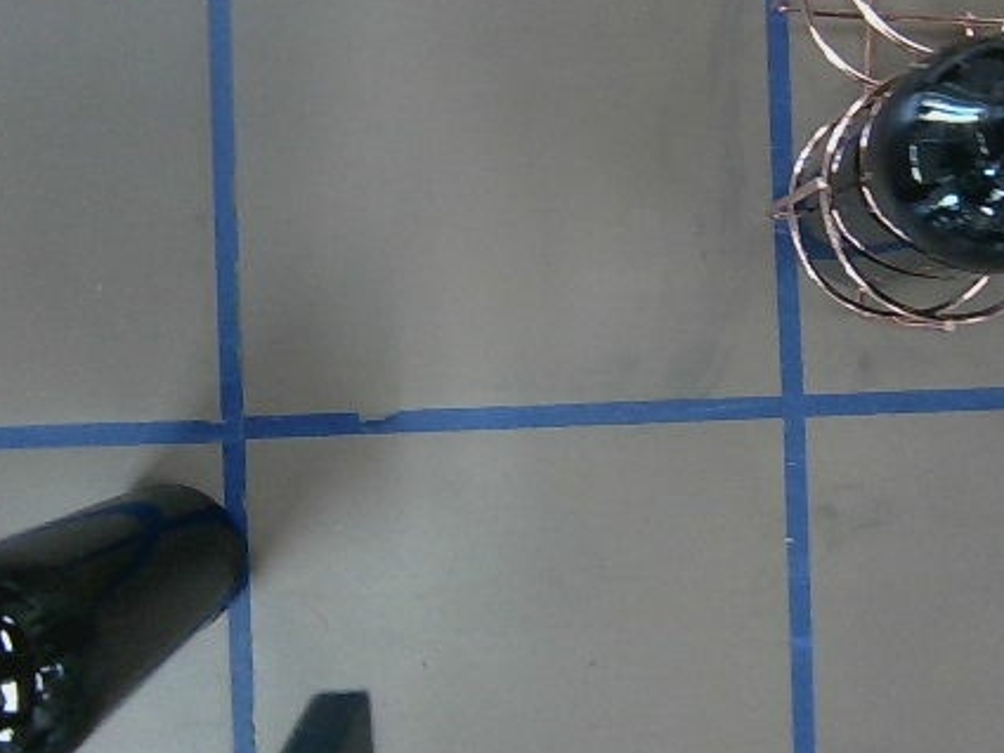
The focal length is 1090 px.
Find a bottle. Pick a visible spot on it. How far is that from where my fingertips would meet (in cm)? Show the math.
Where the fingertips would meet: at (699, 710), depth ≈ 16.0 cm
Bottle: at (1, 655), depth ≈ 31.1 cm
Forward = object depth - fingertip depth = 31.1 - 16.0 = 15.1 cm
Right of the fingertips ≈ -18.9 cm
Down from the fingertips ≈ 4.1 cm
Distance = √(forward² + right² + down²) = √(15.1² + (-18.9)² + 4.1²) = 24.5 cm
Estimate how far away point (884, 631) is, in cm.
48.4
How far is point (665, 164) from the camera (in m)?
0.479
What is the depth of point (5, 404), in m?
0.474
